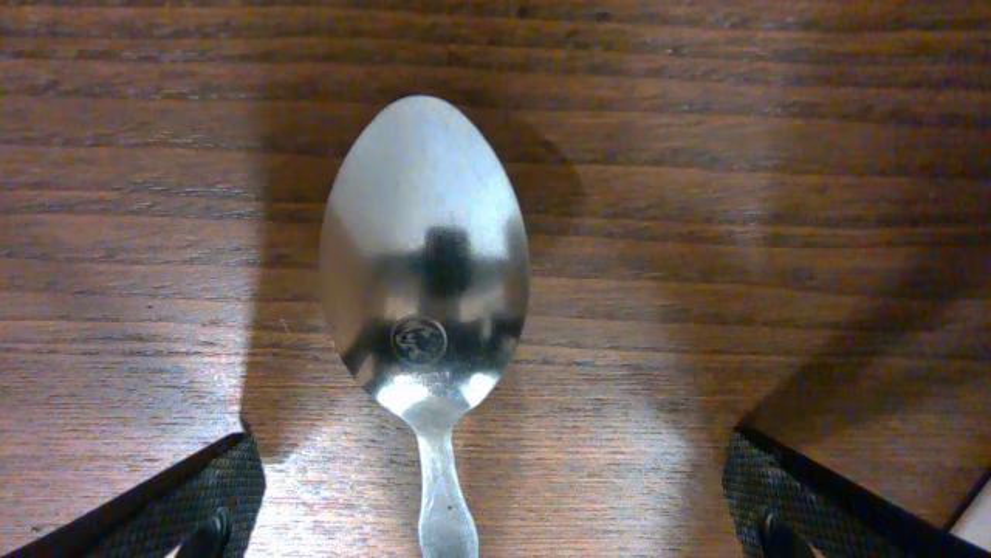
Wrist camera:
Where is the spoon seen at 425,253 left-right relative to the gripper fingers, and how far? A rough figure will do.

8 mm left

